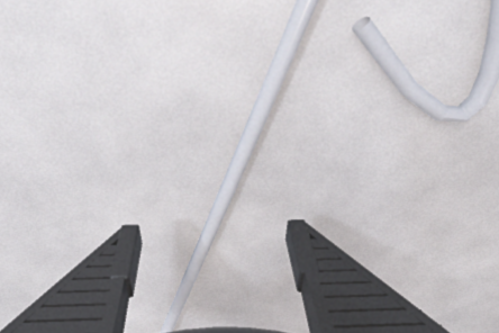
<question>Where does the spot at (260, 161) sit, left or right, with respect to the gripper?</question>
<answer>right</answer>
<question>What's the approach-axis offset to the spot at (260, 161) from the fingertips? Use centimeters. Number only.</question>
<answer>2.5</answer>
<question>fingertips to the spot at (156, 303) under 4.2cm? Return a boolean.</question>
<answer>false</answer>
